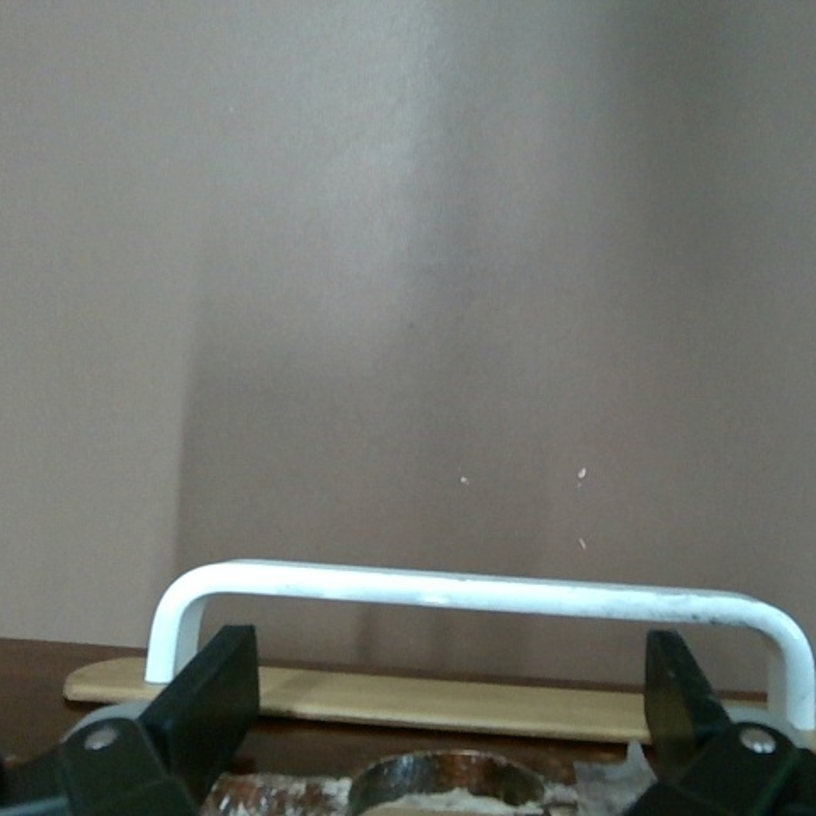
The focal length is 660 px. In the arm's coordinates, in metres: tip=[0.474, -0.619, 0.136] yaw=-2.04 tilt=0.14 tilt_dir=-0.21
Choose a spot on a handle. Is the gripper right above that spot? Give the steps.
Handle: at (470, 592)
Going straight down, the gripper lands at: (483, 562)
Offset right in the image: about 0.004 m
Offset up in the image: about 0.018 m, after correcting for the viewing angle (in raw pixels, the point is below the landing spot)
Image right, in the arm's axes = (cos(yaw), sin(yaw)) = (cos(-2.04), sin(-2.04)) = (-0.452, -0.892)
Image up, in the arm's axes = (-sin(yaw), cos(yaw)) = (0.892, -0.452)
Move = offset right * image right + offset up * image up = 0.004 * (-0.452, -0.892) + 0.018 * (0.892, -0.452) = (0.014, -0.012) m
Goal = tip + move = (0.474, -0.619) + (0.014, -0.012) = (0.488, -0.631) m
Length of the move = sqrt(0.014^2 + (-0.012)^2) = 0.018 m
Lined up (within 0.02 m)? 0.018 < 0.02, so yes
